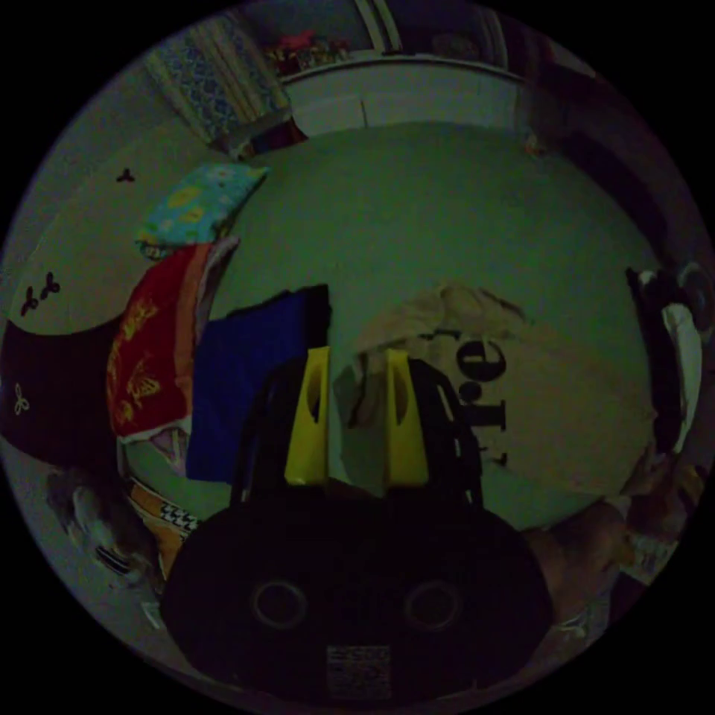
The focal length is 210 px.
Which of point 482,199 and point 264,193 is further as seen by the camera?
point 264,193

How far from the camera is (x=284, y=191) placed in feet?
2.09

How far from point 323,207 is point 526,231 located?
59.1cm

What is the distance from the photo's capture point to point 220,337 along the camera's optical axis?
39.8 centimetres

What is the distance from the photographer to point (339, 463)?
354 mm

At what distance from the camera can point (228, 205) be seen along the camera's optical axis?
1.970ft

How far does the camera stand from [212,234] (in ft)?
1.80

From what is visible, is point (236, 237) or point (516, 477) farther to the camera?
point (236, 237)

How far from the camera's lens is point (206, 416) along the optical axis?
349mm

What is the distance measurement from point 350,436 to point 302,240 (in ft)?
1.70

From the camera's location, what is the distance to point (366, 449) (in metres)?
0.35

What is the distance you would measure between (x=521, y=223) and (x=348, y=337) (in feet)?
1.88

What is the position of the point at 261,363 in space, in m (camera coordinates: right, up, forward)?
(-0.192, 0.003, 0.373)

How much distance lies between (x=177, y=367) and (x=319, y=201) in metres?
0.66

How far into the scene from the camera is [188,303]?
1.567ft

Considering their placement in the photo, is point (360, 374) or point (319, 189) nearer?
point (360, 374)

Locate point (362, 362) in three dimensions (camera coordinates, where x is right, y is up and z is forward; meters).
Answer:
(0.001, 0.004, 0.383)

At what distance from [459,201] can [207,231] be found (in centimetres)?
83.4

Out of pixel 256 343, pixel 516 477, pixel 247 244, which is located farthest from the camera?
pixel 247 244

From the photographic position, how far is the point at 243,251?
0.57 m

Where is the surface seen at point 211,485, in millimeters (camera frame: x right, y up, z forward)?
(-366, -294, 380)

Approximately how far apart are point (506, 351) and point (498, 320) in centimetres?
6.4

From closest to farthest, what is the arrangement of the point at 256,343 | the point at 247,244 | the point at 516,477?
the point at 516,477
the point at 256,343
the point at 247,244
